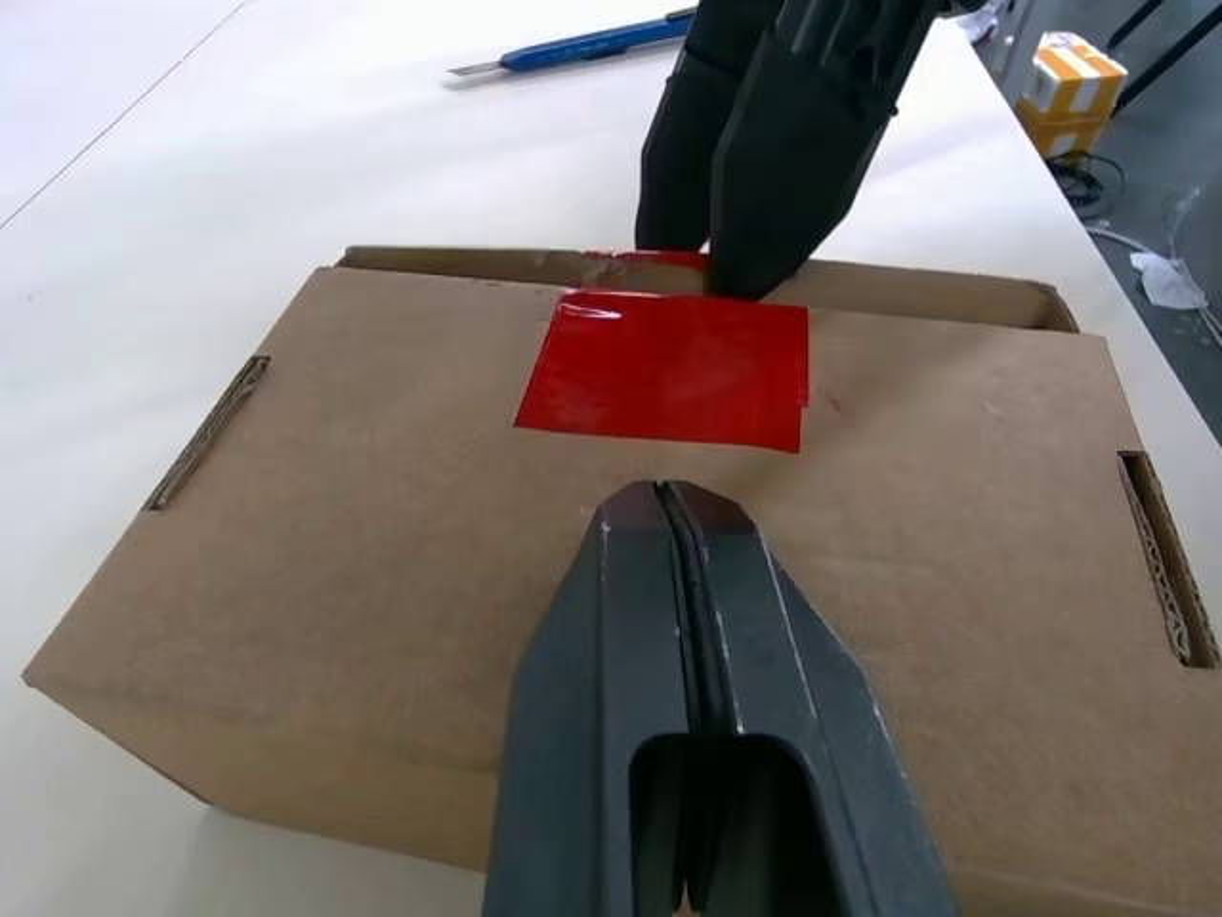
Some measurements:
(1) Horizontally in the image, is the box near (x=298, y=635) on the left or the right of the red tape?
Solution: left
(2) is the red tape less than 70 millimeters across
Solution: yes
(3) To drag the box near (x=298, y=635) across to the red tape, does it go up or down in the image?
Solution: up
